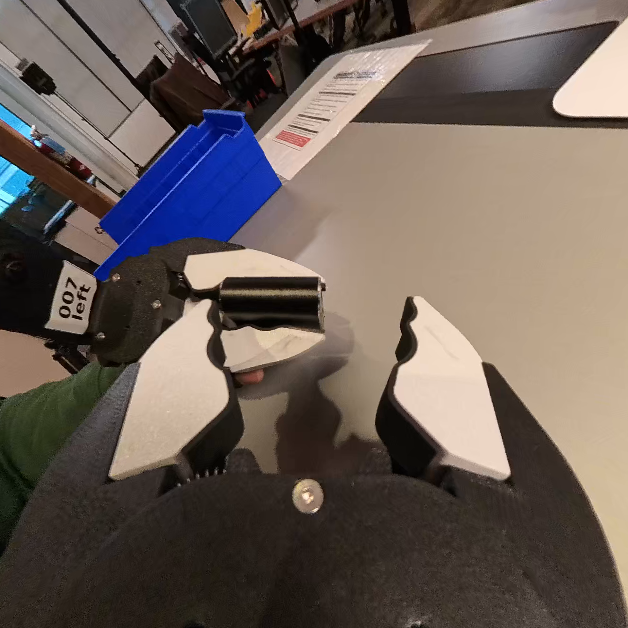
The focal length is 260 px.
### For this image, determine the depth of the blue bin seen at (193, 190).
Somewhere near 34.0 centimetres.

### The switch seen at (271, 299) — depth?
The camera is 13.6 centimetres from the switch seen at (271, 299).

### Which of point (506, 295) and the laminated sheet seen at (340, 102) is at the greater distance from the camera?
The laminated sheet seen at (340, 102), it's more distant.

